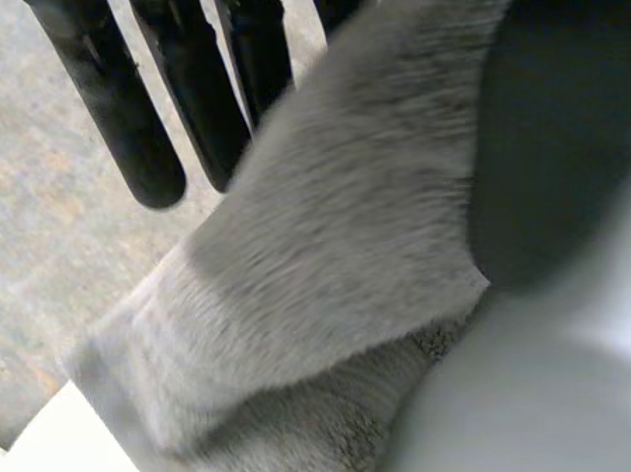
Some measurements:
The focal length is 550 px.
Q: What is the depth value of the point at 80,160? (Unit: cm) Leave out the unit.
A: 65.2
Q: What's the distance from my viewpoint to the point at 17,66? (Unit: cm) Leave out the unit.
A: 61.7
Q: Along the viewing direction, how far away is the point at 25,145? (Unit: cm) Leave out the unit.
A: 63.2
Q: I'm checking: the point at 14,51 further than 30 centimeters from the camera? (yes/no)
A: Yes.
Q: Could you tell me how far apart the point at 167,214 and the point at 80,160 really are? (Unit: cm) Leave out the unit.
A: 11.8
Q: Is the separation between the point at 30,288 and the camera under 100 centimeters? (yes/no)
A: Yes.
